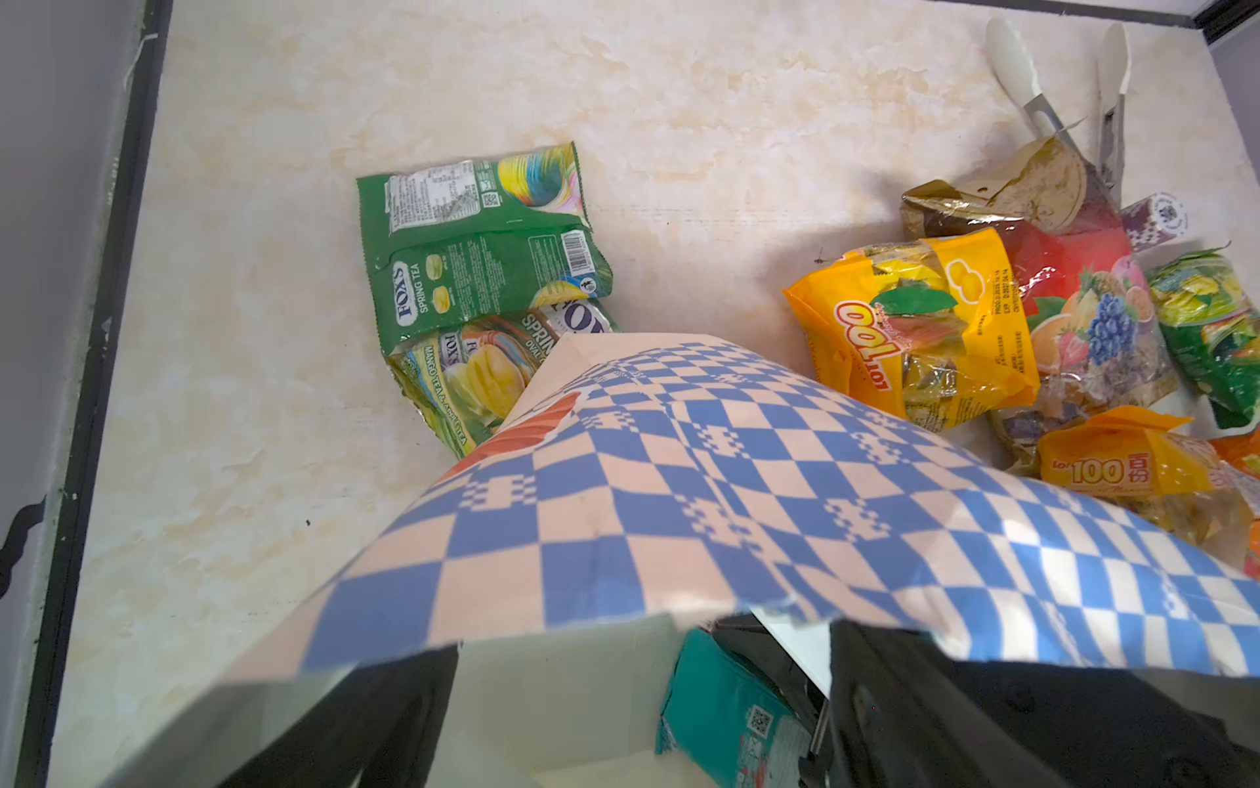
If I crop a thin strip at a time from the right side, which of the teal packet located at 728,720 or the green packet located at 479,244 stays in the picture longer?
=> The green packet.
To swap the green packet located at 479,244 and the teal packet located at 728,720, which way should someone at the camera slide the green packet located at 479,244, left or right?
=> Right.
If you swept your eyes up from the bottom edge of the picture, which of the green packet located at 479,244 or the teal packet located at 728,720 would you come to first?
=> The teal packet.
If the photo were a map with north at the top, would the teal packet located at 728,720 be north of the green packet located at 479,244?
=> No.
